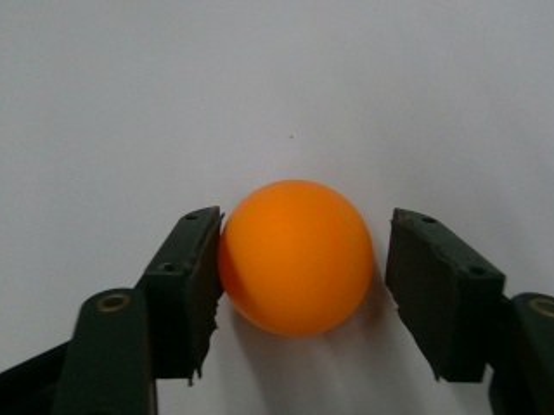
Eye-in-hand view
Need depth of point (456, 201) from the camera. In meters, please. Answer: 0.12
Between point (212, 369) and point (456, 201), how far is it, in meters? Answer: 0.09
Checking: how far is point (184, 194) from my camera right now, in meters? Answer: 0.13
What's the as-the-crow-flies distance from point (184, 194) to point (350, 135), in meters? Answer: 0.06
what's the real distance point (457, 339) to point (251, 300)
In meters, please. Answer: 0.04
